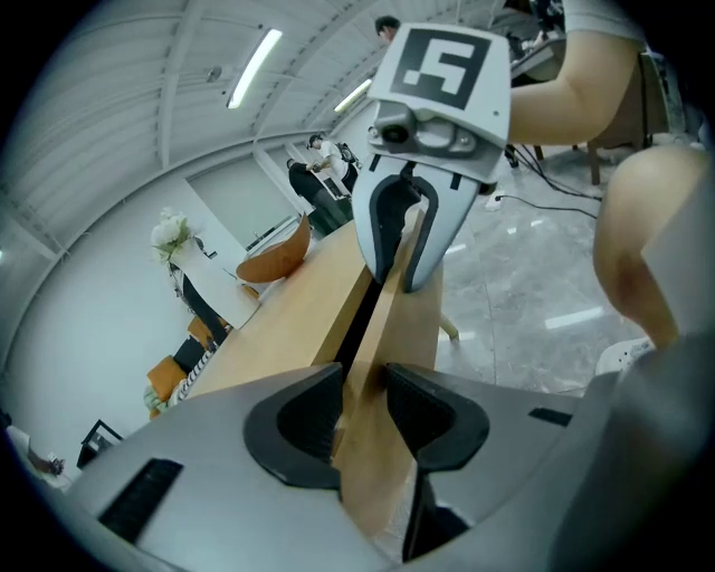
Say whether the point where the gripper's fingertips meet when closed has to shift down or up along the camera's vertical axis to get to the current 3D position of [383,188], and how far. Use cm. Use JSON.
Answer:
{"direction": "up", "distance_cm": 13.0}

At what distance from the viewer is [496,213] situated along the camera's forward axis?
2.582ft

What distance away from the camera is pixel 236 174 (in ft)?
7.478

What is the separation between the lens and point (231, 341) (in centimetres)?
27.0

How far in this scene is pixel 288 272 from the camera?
38.2cm

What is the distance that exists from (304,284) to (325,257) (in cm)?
6.5

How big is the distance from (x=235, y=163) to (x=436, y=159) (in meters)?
3.864

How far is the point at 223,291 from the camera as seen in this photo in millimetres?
307

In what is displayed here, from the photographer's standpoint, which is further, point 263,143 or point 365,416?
point 263,143

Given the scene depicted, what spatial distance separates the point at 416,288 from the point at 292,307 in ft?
0.446

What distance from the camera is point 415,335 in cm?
13.3

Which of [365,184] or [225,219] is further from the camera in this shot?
[225,219]

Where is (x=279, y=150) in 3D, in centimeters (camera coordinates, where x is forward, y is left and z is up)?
(305.1, 186.1, 309.8)

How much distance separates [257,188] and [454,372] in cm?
367.0

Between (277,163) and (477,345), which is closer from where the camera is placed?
(477,345)

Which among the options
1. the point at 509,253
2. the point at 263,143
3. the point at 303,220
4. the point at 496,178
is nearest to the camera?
the point at 496,178

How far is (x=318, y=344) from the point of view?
4.52 inches

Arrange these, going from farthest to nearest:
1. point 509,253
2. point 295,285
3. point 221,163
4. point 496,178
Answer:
point 221,163
point 509,253
point 295,285
point 496,178

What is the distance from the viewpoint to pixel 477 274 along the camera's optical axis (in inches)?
24.34

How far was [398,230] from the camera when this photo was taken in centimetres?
16.3

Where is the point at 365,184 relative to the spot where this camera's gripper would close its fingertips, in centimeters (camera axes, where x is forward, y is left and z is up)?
(1.9, 0.4, 13.7)

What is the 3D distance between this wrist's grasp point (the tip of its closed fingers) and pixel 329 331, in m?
0.037

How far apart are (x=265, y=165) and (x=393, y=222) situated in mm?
3887

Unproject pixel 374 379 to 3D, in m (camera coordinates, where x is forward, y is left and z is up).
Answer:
(0.099, -0.009, -0.061)

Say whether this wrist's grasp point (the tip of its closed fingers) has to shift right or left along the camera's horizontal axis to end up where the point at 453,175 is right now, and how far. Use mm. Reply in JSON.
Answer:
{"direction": "right", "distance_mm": 56}

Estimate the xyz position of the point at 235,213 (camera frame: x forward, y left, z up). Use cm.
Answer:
(222.7, 201.9, 113.6)

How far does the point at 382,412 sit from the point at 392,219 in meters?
0.159
